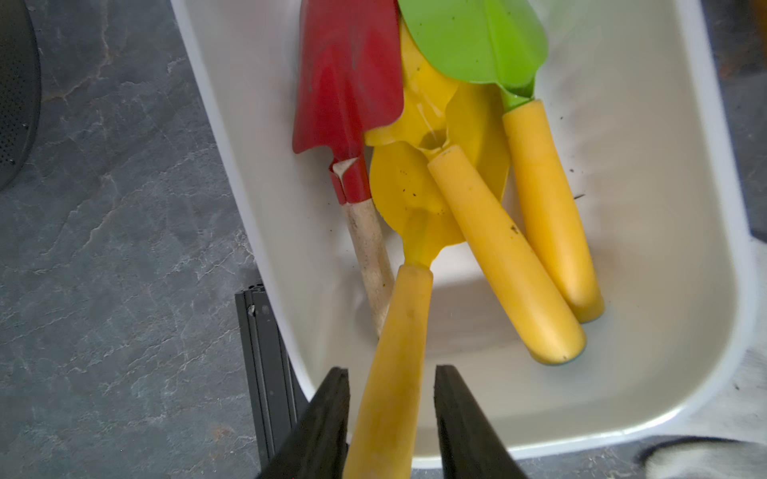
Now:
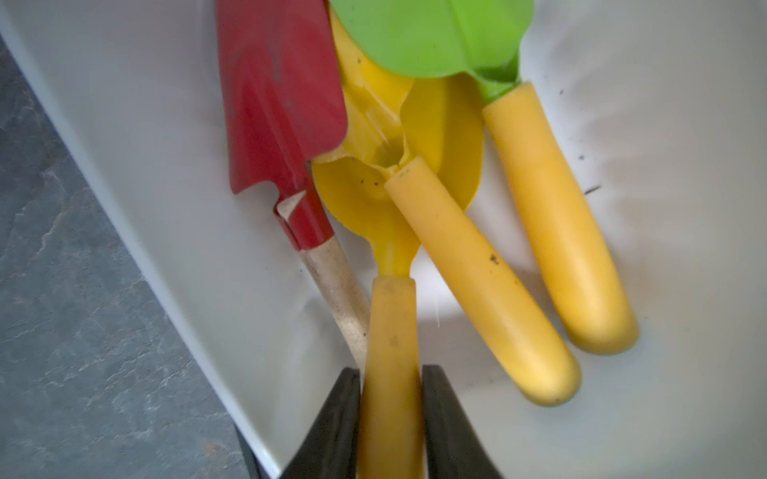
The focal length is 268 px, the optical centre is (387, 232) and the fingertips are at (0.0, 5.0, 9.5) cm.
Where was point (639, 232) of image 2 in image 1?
[610, 229]
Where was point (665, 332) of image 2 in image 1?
[626, 304]
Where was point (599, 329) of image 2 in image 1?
[575, 301]
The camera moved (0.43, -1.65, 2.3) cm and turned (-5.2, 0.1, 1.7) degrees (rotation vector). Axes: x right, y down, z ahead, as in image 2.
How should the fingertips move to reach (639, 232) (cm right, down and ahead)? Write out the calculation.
In image 1: (610, 229)
Lens distortion: small
Without the rotation = (610, 229) rotated by (5.2, -0.1, -1.7) degrees = (610, 198)
Parallax in y = 198 - 232 = -34 px
Pixels from centre = 198 - 232 = -34 px
Depth = (focal length × move down - pixels from centre × move ahead) / parallax = (268 × (-1.65) - (-34) × 2.3) / (-34) = (-442.2 - (-78.2)) / (-34) = -364 / (-34) = 10.7 cm
Right of the camera = (x - centre x) × depth / focal length = (639 - 387) × 10.7 / 268 = 10.1 cm
Down from the camera = (y - centre y) × depth / focal length = (232 - 232) × 10.7 / 268 = 0.0 cm
From the fingertips = (right, down, depth) - fingertips = (10.1, 0.0, 10.7) - (0.0, 5.0, 9.5) = (10.1, -5.0, 1.2) cm
Between the fingers? no
